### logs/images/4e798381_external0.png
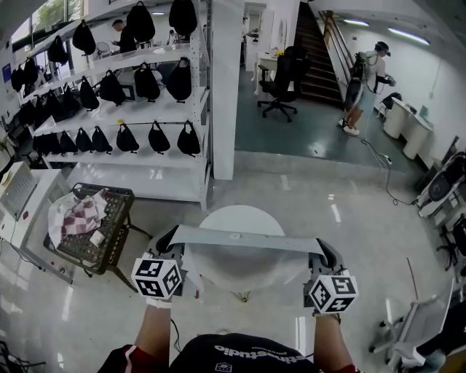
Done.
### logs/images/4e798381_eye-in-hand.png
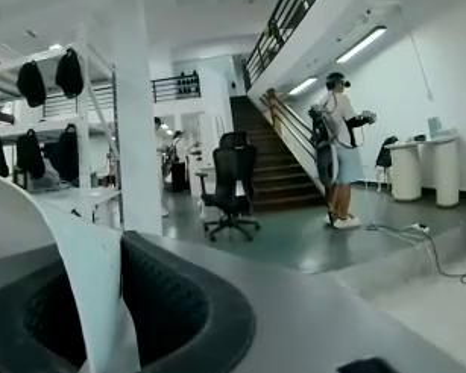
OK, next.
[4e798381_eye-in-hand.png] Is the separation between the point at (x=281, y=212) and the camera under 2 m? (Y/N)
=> N
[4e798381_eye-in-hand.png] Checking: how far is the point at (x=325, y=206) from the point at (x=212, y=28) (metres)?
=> 5.11
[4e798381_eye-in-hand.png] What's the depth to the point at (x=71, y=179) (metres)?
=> 0.90
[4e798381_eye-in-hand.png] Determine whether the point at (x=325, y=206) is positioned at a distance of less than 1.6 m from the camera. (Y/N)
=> N
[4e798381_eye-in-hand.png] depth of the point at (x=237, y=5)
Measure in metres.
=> 5.39
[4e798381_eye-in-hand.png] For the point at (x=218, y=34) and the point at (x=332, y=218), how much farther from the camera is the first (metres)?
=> 2.55
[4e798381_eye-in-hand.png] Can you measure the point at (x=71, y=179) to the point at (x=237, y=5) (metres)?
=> 6.72
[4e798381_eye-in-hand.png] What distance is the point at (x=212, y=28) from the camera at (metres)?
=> 5.43
